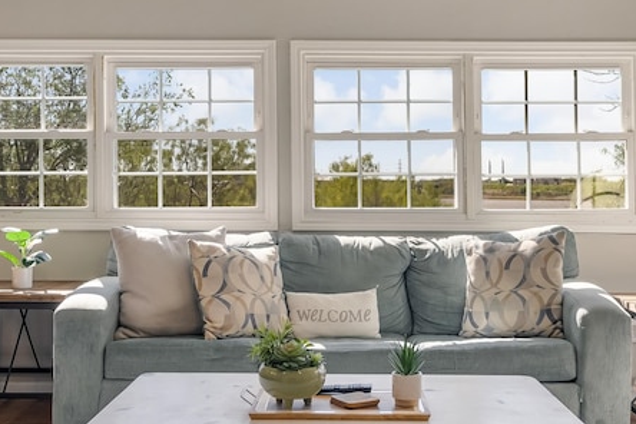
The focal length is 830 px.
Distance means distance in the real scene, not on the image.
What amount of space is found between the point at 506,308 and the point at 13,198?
9.45ft

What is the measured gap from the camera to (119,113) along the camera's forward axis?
484 cm

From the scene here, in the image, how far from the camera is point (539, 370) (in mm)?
3564

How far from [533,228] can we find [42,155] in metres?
2.83

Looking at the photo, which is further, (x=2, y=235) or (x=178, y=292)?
(x=2, y=235)

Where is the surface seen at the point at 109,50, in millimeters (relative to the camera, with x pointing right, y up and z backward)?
(-1183, 916, -4731)

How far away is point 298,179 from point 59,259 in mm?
1439

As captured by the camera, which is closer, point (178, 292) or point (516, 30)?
point (178, 292)

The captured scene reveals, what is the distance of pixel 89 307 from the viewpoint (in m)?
3.66

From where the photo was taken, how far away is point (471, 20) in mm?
4684

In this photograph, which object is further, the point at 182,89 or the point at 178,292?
the point at 182,89

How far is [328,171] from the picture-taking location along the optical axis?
189 inches

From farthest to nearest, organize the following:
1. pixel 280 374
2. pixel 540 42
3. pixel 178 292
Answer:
pixel 540 42, pixel 178 292, pixel 280 374

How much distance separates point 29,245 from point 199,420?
93.4 inches

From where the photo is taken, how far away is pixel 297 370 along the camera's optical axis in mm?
2471

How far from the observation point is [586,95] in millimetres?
4746

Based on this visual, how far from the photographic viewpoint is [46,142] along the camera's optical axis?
485cm

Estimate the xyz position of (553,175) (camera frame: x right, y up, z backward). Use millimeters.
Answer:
(1364, 212, -4755)

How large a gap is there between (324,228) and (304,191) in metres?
0.24

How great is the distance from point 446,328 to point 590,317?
807 millimetres

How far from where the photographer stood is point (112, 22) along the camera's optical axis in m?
4.73

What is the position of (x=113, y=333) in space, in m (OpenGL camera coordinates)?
(-0.94, -0.56, -3.83)

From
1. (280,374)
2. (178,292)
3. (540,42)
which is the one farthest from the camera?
(540,42)
